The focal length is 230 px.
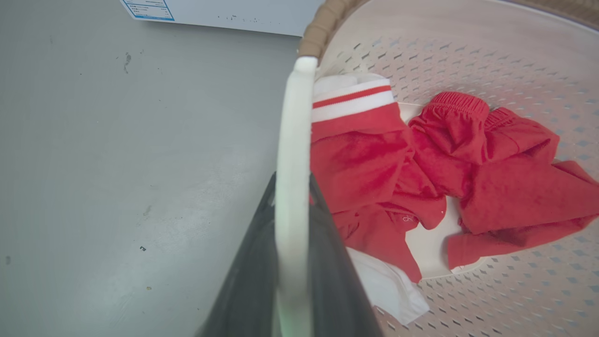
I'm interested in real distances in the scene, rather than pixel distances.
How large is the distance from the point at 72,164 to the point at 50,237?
5.50 inches

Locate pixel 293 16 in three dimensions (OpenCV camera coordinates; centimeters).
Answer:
(-0.9, -24.6, 38.5)

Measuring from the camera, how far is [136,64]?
0.449 meters

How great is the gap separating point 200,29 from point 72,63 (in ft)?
0.877

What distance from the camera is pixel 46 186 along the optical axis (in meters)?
0.411

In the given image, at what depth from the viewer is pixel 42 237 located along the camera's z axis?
0.399 m

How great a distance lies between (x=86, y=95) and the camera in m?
0.435

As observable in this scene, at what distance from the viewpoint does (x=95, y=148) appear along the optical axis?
42.9cm

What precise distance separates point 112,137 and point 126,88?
0.332 feet

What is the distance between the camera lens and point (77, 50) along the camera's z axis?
1.445 ft

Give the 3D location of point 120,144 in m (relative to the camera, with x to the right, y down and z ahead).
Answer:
(-0.342, -0.032, 0.434)

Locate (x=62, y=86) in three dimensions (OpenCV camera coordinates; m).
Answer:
(-0.467, -0.148, 0.431)

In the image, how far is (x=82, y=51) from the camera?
1.448 feet

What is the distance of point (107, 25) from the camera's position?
1.480ft

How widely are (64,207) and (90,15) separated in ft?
1.283

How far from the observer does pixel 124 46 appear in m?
0.452

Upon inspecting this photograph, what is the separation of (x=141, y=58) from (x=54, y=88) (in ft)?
0.587
